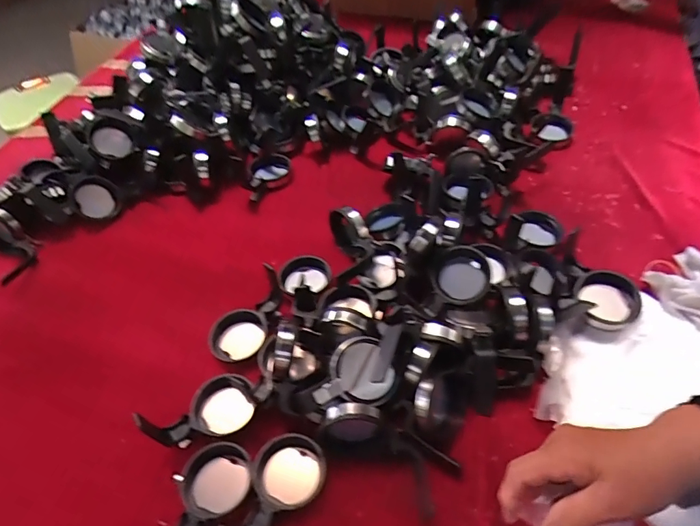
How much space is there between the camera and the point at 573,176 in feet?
2.372

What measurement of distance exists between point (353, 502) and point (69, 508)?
300mm

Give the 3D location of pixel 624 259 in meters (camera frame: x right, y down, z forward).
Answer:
(0.382, -0.005, 0.624)

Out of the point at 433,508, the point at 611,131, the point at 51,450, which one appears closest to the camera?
the point at 433,508

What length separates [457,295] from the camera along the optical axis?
1.846 feet

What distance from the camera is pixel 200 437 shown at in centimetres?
49.1

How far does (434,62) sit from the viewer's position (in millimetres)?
743

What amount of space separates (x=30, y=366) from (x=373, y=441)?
43.4 cm

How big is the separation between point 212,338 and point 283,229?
214mm

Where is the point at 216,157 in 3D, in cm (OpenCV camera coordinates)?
(-20.7, -16.2, 69.3)

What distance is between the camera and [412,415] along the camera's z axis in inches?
18.60

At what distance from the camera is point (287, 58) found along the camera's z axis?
745 millimetres

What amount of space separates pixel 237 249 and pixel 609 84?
29.77 inches

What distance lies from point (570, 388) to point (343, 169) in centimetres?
47.1

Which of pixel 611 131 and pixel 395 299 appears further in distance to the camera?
pixel 611 131

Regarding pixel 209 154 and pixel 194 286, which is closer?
pixel 194 286

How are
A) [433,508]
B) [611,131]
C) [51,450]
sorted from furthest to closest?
1. [611,131]
2. [51,450]
3. [433,508]

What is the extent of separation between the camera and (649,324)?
53.9 cm

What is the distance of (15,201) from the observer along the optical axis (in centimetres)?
65.7

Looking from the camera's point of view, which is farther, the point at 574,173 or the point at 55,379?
the point at 574,173

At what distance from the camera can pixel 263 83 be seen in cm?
76.2

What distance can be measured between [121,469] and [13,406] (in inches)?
6.42

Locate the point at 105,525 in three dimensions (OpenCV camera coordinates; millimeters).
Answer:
(-249, 267, 457)
